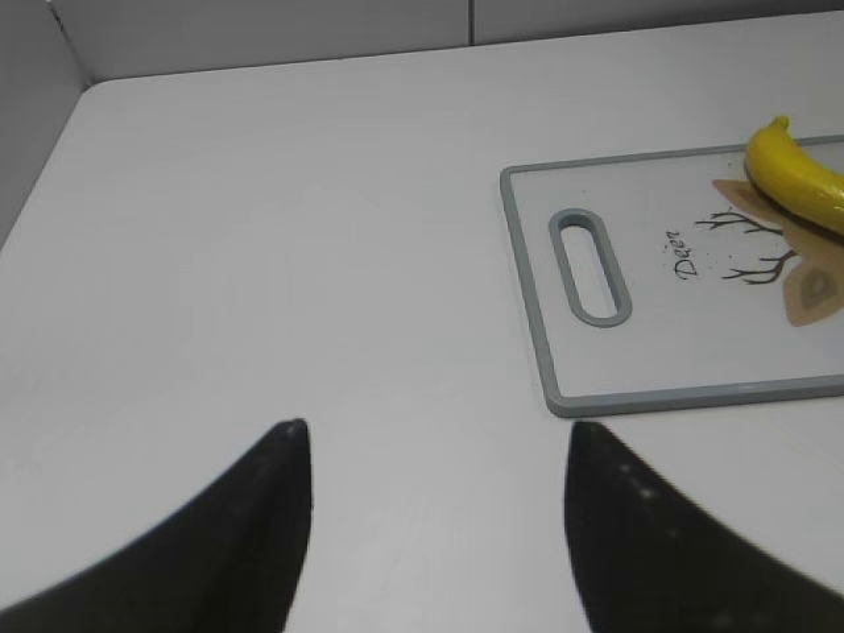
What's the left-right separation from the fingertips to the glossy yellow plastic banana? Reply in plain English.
The horizontal offset in the image from the tool tip to the glossy yellow plastic banana is 25.4 cm to the right.
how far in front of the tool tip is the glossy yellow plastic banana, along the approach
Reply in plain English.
For the fingertips to be even with the glossy yellow plastic banana, the arm must advance 34.0 cm.
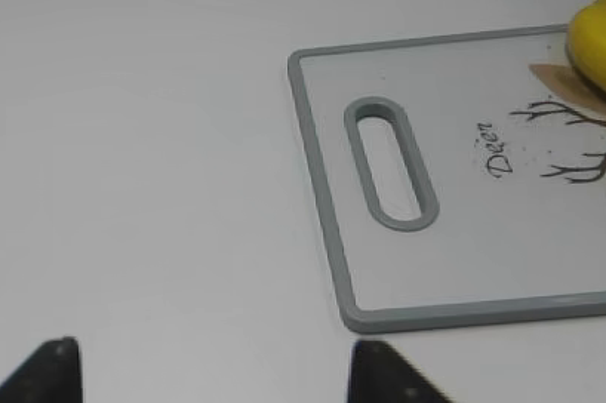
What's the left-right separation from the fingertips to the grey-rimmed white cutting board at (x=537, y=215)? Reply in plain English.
The horizontal offset in the image from the tool tip to the grey-rimmed white cutting board is 18.6 cm to the right.
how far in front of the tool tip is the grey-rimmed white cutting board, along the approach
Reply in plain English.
For the fingertips to be even with the grey-rimmed white cutting board, the arm must advance 28.3 cm.
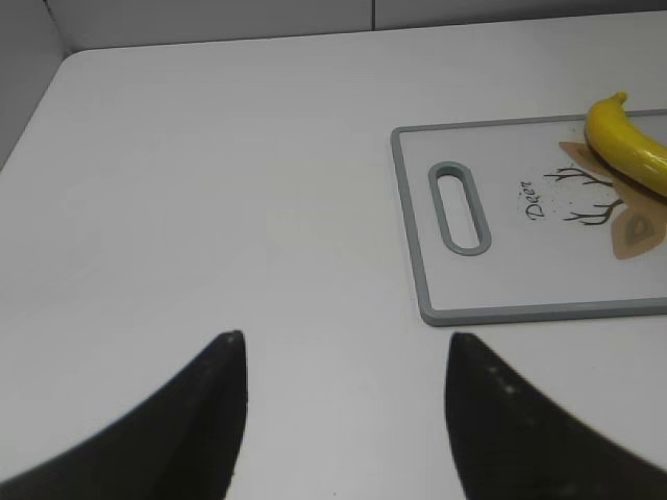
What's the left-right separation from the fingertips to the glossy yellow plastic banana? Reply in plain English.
The horizontal offset in the image from the tool tip to the glossy yellow plastic banana is 24.9 cm to the right.
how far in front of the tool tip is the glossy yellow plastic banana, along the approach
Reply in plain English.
For the fingertips to be even with the glossy yellow plastic banana, the arm must advance 33.6 cm.
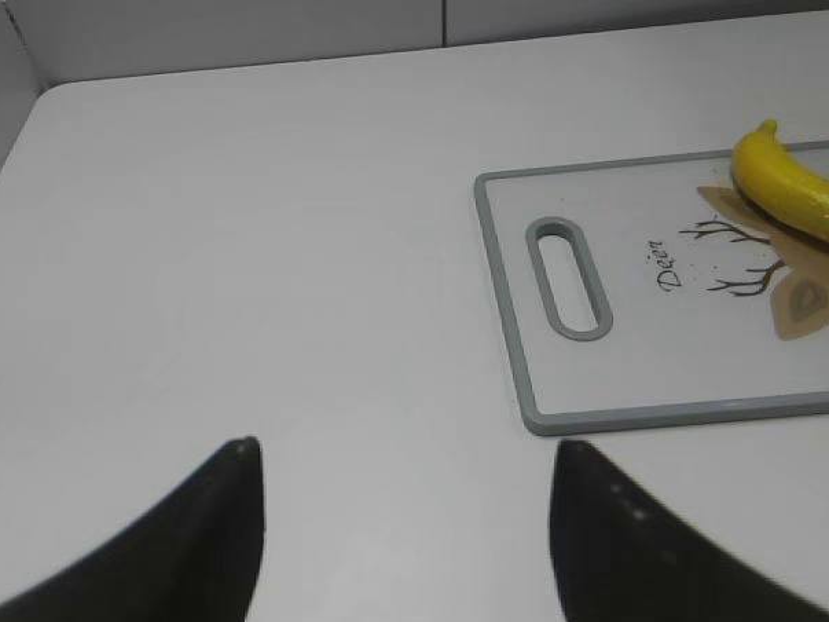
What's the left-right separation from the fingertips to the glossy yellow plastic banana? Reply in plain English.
The horizontal offset in the image from the tool tip to the glossy yellow plastic banana is 25.4 cm to the right.
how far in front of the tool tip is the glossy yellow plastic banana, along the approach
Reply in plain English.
For the fingertips to be even with the glossy yellow plastic banana, the arm must advance 34.0 cm.
